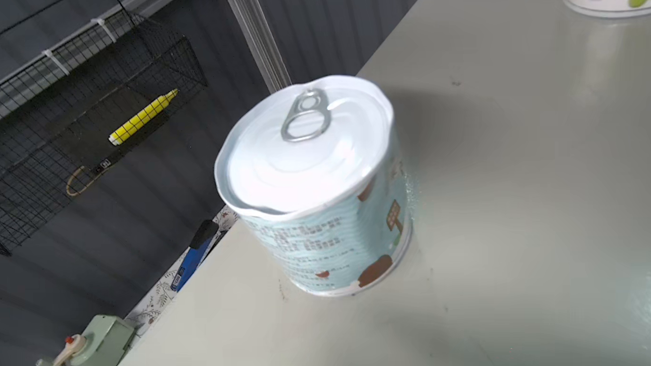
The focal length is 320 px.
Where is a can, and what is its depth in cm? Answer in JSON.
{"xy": [309, 162], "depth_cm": 12.1}
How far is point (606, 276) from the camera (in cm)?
12.5
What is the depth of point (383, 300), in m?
0.146
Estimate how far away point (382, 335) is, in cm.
13.7
